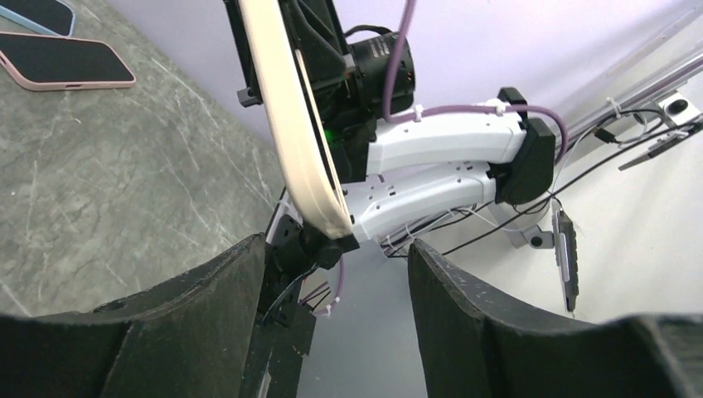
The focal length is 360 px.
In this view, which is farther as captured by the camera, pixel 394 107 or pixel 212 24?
pixel 212 24

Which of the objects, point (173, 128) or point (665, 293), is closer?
point (173, 128)

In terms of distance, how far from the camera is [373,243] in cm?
84.0

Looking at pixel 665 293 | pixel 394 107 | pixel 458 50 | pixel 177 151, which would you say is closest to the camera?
pixel 394 107

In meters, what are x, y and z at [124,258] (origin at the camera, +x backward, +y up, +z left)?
(-0.378, -0.061, 0.240)

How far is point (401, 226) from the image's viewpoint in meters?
0.839

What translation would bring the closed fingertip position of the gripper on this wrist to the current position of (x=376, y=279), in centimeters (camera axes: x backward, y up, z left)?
(-60.8, -14.9, -6.1)

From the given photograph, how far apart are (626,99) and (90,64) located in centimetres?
85.8

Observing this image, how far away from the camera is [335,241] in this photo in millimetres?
472

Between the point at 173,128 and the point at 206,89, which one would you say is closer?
the point at 173,128

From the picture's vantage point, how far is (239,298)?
0.117 meters

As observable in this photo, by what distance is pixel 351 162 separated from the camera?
362mm

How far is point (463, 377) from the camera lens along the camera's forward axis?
77mm

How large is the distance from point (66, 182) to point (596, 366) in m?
0.472

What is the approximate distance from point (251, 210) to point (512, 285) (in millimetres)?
971

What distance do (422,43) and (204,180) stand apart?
44.9 centimetres

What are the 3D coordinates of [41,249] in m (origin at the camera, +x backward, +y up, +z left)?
(-0.324, -0.044, 0.284)

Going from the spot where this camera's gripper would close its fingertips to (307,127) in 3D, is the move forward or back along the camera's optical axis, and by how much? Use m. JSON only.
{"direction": "back", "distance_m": 0.049}

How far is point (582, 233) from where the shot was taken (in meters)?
1.071

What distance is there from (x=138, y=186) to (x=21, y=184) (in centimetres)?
11.2

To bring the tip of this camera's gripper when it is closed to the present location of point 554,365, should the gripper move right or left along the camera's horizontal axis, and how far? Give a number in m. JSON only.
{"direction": "right", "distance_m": 0.034}

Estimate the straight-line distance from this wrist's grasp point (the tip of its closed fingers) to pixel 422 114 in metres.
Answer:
0.271

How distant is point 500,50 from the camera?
65.9 cm

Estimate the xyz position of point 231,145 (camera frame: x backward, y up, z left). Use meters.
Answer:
(-0.631, 0.098, 0.210)

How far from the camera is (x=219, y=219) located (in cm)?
51.2

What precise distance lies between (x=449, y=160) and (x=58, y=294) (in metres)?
0.402

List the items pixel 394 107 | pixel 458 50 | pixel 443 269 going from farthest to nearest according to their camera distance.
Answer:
pixel 458 50 > pixel 394 107 > pixel 443 269
